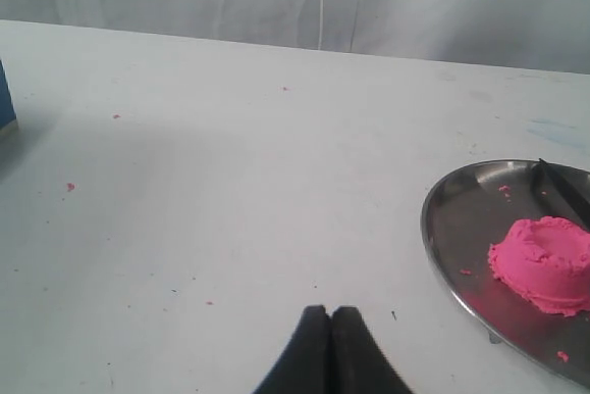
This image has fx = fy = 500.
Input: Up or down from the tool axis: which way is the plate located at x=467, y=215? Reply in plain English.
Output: For pointing at the plate located at x=467, y=215, the required vertical shift in the end effector's frame is down.
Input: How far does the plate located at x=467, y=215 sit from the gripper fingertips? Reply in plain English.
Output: approx 321 mm
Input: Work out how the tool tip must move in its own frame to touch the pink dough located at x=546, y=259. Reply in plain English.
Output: Go 146 mm right, 78 mm down and 202 mm forward.
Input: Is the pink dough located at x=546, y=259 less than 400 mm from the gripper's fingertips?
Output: yes
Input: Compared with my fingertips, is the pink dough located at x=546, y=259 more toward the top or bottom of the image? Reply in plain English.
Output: The pink dough located at x=546, y=259 is nearer the top of the image than the fingertips.
